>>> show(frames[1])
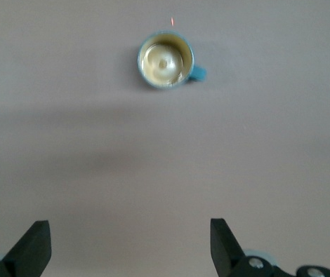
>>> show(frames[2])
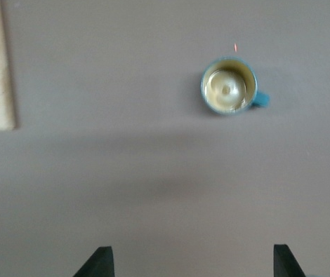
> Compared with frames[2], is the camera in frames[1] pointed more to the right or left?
right
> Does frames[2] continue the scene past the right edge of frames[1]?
no
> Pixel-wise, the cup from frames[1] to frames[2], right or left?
right
